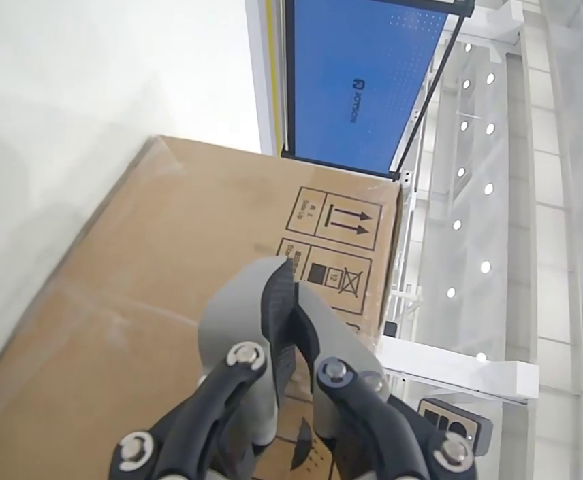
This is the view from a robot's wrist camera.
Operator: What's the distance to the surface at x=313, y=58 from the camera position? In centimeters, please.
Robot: Approximately 240.9 cm.
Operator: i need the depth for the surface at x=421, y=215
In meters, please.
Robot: 10.164 m.
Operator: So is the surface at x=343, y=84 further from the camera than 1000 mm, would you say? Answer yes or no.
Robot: Yes.
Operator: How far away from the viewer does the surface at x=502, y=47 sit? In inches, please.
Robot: Roughly 387.0 in from the viewpoint.
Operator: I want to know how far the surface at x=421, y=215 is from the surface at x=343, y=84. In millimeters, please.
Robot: They're about 8470 mm apart.
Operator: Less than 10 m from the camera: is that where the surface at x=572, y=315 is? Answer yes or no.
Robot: Yes.
